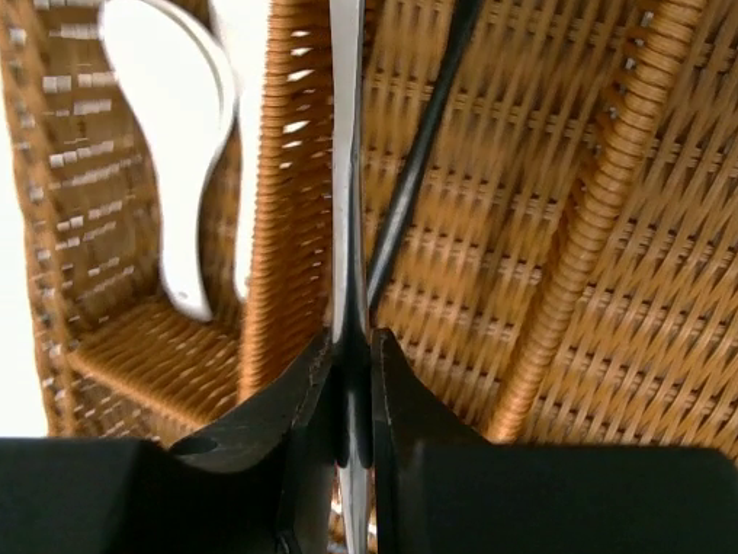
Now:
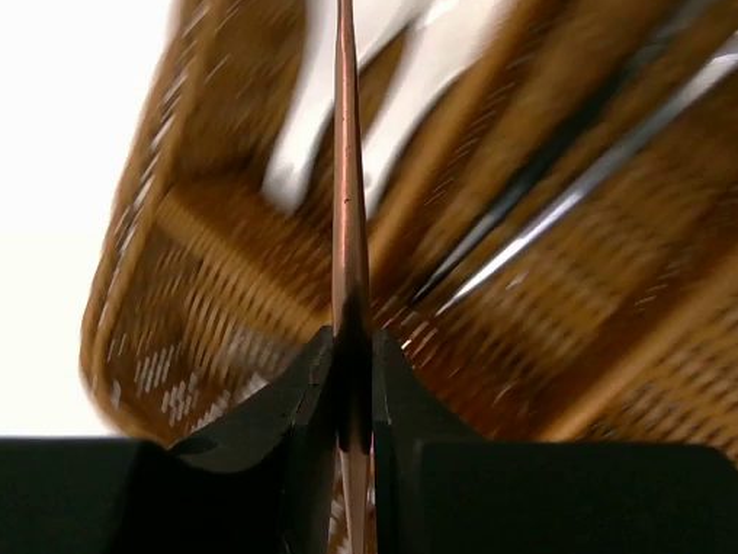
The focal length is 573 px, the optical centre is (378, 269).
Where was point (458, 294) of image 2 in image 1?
hidden
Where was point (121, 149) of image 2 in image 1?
hidden
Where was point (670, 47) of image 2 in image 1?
[466, 76]
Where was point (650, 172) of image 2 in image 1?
[495, 199]
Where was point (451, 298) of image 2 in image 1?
hidden
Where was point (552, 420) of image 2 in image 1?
hidden
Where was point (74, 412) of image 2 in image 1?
hidden
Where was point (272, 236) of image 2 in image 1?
[183, 352]
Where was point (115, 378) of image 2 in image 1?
hidden
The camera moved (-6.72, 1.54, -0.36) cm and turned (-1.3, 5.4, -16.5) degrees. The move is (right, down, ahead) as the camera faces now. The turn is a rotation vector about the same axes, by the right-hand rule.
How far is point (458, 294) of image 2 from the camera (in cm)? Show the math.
Same point in image 1: hidden, so can't triangulate
Estimated depth: about 24.0 cm
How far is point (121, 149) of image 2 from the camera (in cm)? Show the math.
Same point in image 1: hidden, so can't triangulate
Estimated depth: about 30.9 cm
